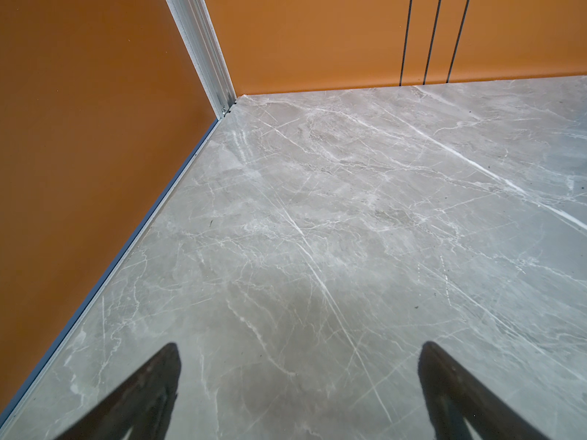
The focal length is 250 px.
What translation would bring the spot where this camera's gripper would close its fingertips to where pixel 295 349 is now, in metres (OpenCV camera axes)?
(-0.002, 0.044, 0.093)

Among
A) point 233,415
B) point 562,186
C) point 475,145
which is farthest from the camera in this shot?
point 475,145

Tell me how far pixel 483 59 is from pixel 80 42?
0.542m

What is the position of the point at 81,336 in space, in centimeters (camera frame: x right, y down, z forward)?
(-19.1, 9.9, 23.4)

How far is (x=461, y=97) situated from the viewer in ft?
1.153

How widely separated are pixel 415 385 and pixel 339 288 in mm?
81

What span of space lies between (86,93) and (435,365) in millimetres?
390

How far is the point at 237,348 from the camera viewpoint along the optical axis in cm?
19.8

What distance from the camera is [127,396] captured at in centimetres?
6.8

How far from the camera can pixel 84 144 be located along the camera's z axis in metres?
0.285

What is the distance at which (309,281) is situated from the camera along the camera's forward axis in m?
0.221

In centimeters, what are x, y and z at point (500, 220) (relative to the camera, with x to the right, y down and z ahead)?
(19.3, 0.1, 22.0)

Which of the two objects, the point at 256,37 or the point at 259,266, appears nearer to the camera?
the point at 259,266

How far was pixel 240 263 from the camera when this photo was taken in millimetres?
247

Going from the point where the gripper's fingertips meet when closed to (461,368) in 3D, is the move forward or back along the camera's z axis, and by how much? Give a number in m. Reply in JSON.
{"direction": "back", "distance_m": 0.017}

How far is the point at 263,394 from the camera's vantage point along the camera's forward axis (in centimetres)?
17.6

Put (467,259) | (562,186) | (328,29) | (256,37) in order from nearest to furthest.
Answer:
(467,259), (562,186), (328,29), (256,37)

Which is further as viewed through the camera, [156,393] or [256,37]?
[256,37]

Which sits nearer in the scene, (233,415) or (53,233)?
(233,415)

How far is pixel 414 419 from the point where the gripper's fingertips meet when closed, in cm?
11.3

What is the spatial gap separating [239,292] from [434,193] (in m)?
0.219

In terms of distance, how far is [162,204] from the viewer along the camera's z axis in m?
0.332

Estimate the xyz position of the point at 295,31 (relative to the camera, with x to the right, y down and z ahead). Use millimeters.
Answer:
(5, -297, 409)

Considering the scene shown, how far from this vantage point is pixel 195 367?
7.75 inches

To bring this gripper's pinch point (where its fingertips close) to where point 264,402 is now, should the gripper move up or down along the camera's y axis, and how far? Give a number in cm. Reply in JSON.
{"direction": "down", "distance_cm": 6.9}

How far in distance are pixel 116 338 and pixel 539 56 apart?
2.067ft

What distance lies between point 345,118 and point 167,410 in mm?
376
